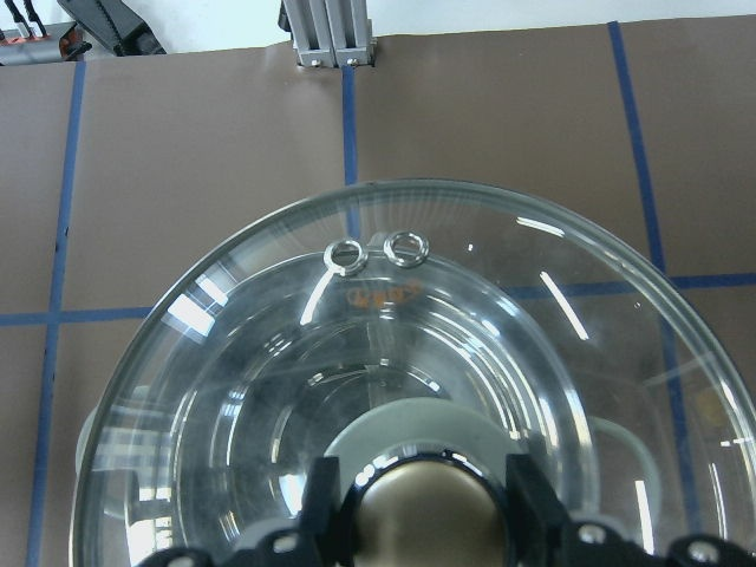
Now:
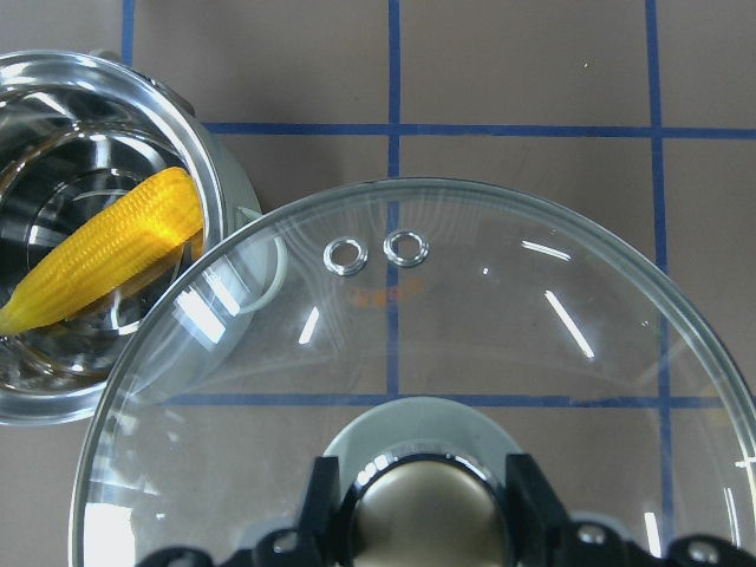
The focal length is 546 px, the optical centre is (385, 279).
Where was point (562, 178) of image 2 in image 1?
out of view
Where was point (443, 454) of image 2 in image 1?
moved
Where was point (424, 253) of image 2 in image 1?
moved
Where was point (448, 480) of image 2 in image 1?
moved
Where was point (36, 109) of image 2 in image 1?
hidden
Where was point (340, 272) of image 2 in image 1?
moved
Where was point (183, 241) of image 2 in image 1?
hidden
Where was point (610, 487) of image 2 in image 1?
out of view
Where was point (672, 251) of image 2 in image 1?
out of view
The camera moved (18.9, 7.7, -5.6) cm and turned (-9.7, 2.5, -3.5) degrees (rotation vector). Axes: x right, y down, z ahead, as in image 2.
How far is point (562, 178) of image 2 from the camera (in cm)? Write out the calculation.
Match in image 1: out of view, so can't triangulate
Estimated depth ≈ 48.3 cm
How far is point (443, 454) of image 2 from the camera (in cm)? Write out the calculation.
Match in image 1: it moved, so can't triangulate
Estimated depth ≈ 13.9 cm
